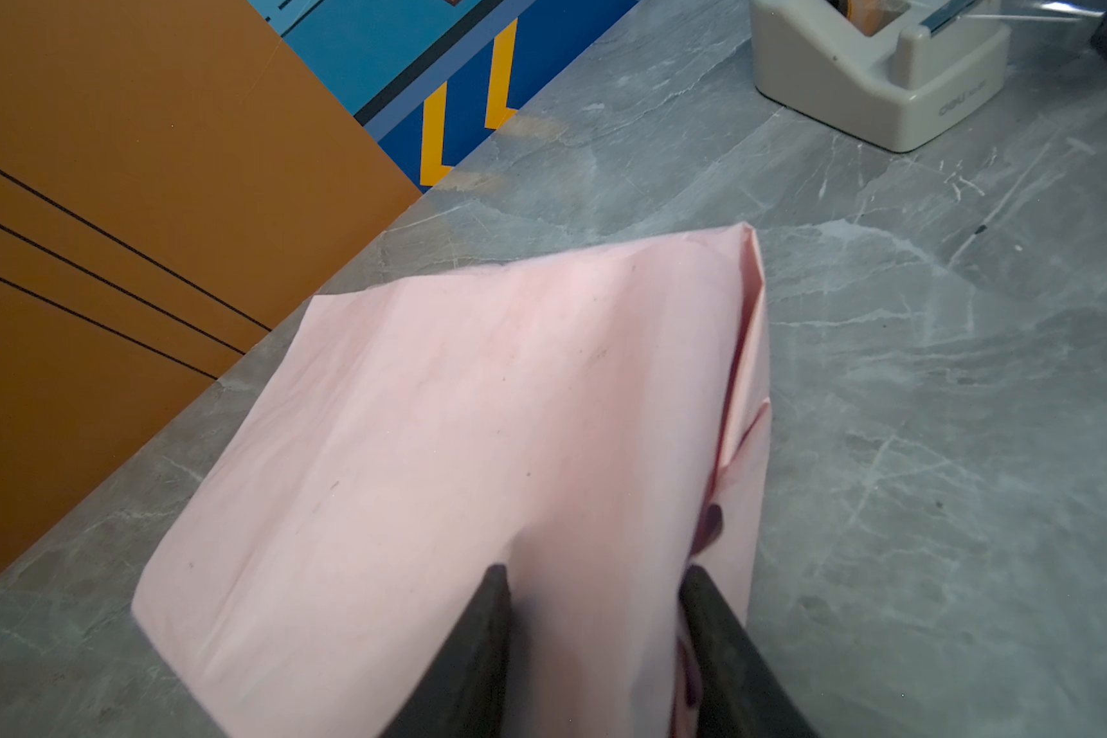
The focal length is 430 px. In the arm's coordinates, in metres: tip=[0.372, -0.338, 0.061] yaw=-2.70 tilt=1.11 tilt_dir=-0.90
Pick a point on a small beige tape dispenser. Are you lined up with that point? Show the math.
Small beige tape dispenser: pixel (881, 56)
Going straight down, the gripper lands at: (594, 595)
Gap right in the image ≈ 0.122 m
Gap up in the image ≈ 0.193 m
Image right, in the arm's axes = (cos(yaw), sin(yaw)) = (cos(-2.70), sin(-2.70)) = (-0.904, -0.427)
Image up, in the arm's axes = (-sin(yaw), cos(yaw)) = (0.427, -0.904)
Move = gap right × image right + gap up × image up = 0.122 × (-0.904, -0.427) + 0.193 × (0.427, -0.904) = (-0.028, -0.227) m
Goal = tip + move = (0.372, -0.338) + (-0.028, -0.227) = (0.344, -0.565) m
Distance to move = √((-0.028)² + (-0.227)²) = 0.229 m
Lined up (within 0.02 m)? 0.229 ≥ 0.02, so no
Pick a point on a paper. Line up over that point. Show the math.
Paper: pixel (521, 414)
Going straight down, the gripper lands at: (594, 595)
Gap right in the image ≈ -0.017 m
Gap up in the image ≈ 0.040 m
Image right, in the arm's axes = (cos(yaw), sin(yaw)) = (cos(-2.70), sin(-2.70)) = (-0.904, -0.427)
Image up, in the arm's axes = (-sin(yaw), cos(yaw)) = (0.427, -0.904)
Move = gap right × image right + gap up × image up = -0.017 × (-0.904, -0.427) + 0.040 × (0.427, -0.904) = (0.032, -0.029) m
Goal = tip + move = (0.372, -0.338) + (0.032, -0.029) = (0.404, -0.367) m
Distance to move = √(0.032² + (-0.029)²) = 0.043 m
Lined up already (within 0.02 m)? 0.043 ≥ 0.02, so no
